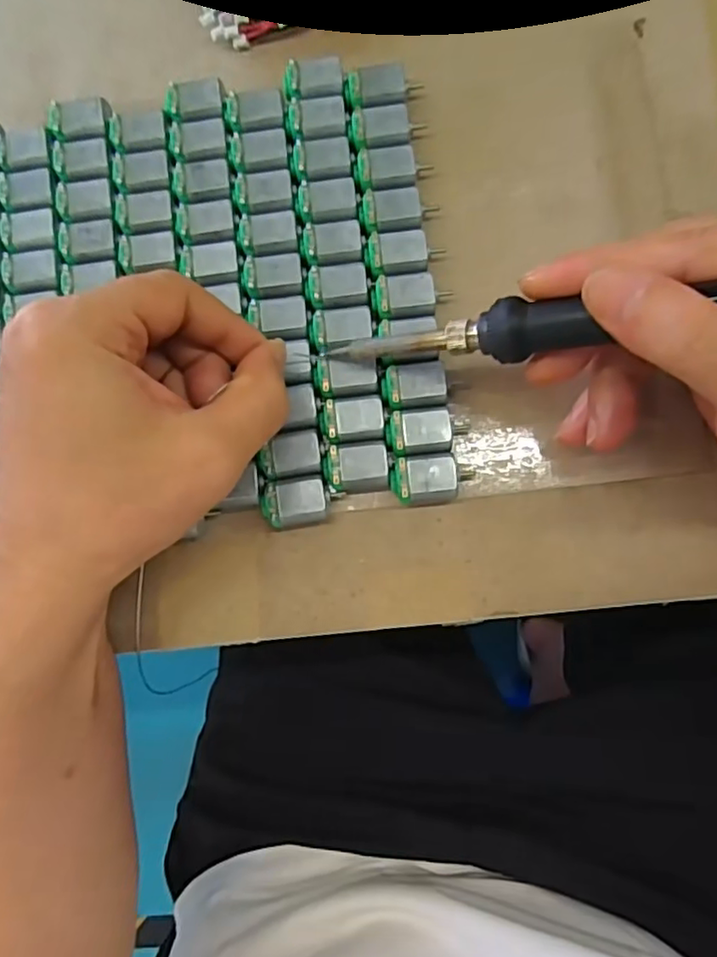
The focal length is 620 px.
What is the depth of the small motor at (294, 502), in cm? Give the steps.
Opposite edges: (261, 509), (328, 497)
Real size ~ 2.9 cm
Apparent size = sqrt((328 - 261)**2 + (509 - 497)**2) = 68 px
Distance = focal length * real size / apparent size = 620 * 2.9 / 68 = 26.4 cm
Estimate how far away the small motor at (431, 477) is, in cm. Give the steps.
Opposite edges: (390, 477), (463, 477)
Real size ~ 3.0 cm
Apparent size = 463 - 390 = 73 px
Distance = focal length * real size / apparent size = 620 * 3.0 / 73 = 25.5 cm
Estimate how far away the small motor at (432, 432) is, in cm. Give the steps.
Opposite edges: (385, 435), (469, 428)
Real size ~ 3.5 cm
Apparent size = sqrt((469 - 385)**2 + (435 - 428)**2) = 84 px
Distance = focal length * real size / apparent size = 620 * 3.5 / 84 = 25.8 cm
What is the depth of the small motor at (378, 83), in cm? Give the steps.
Opposite edges: (344, 97), (422, 87)
Real size ~ 3.5 cm
Apparent size = sqrt((422 - 344)**2 + (97 - 87)**2) = 79 px
Distance = focal length * real size / apparent size = 620 * 3.5 / 79 = 27.5 cm
